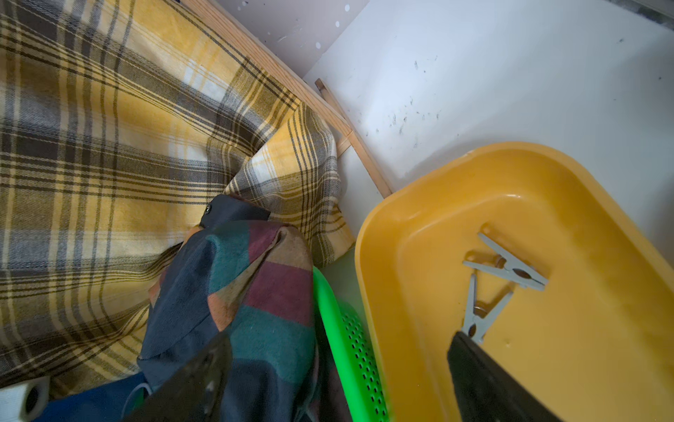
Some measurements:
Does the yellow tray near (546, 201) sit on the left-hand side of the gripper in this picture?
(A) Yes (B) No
(B)
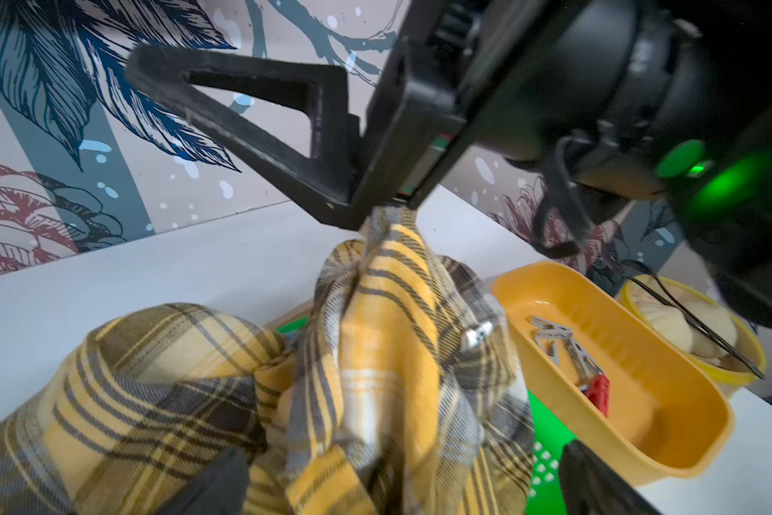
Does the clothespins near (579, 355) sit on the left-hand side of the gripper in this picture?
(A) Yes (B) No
(B)
